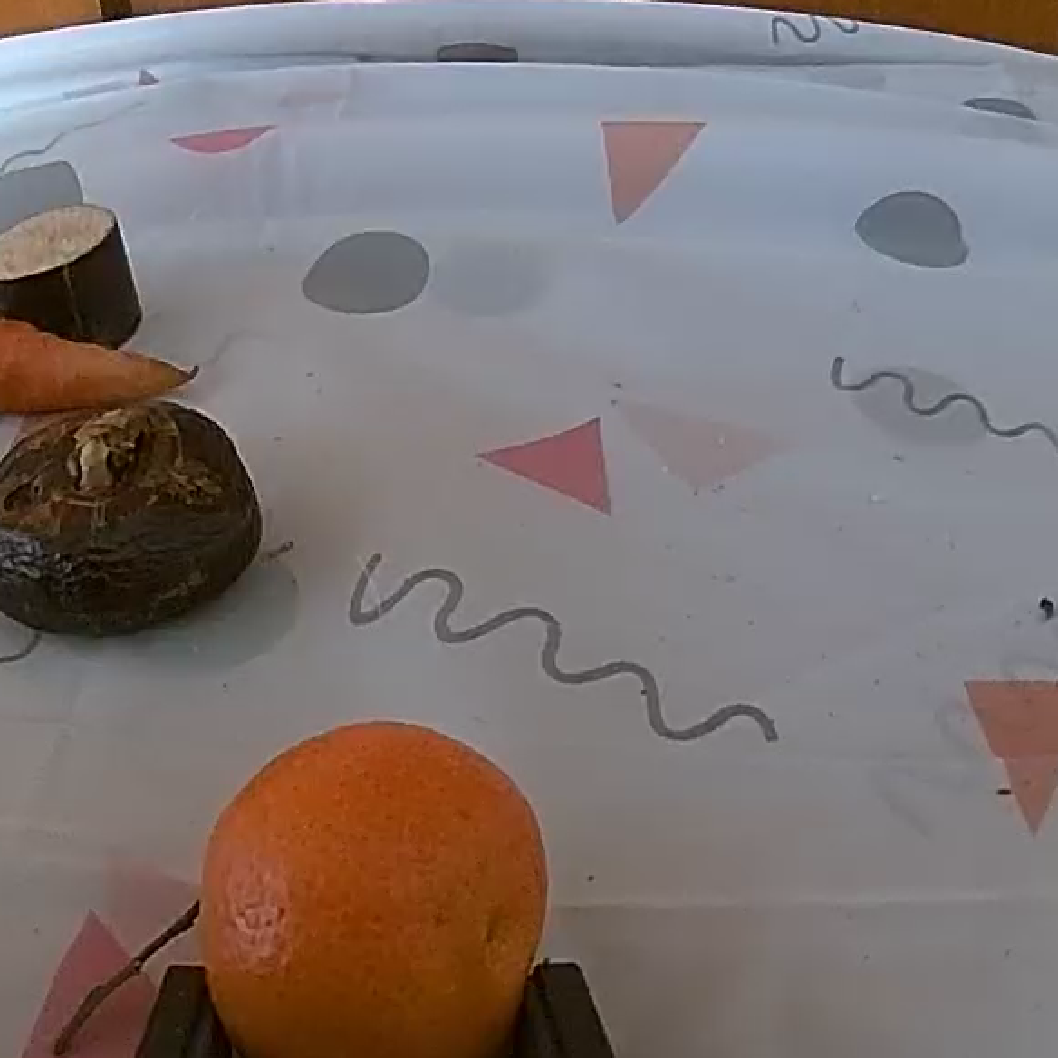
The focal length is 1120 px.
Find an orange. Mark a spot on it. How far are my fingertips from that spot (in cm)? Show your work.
Where the fingertips would meet: at (375, 1006), depth ≈ 12.9 cm
Orange: at (377, 915), depth ≈ 10.7 cm
Forward = object depth - fingertip depth = 10.7 - 12.9 = -2.2 cm
Right of the fingertips ≈ 0.0 cm
Down from the fingertips ≈ -1.5 cm
Straight-line distance = √(forward² + right² + down²) = √((-2.2)² + 0.0² + (-1.5)²) = 2.7 cm
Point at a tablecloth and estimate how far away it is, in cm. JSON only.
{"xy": [939, 526], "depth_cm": 17.8}
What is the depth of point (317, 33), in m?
0.362
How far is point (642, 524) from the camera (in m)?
0.184
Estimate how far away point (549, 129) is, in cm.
25.2
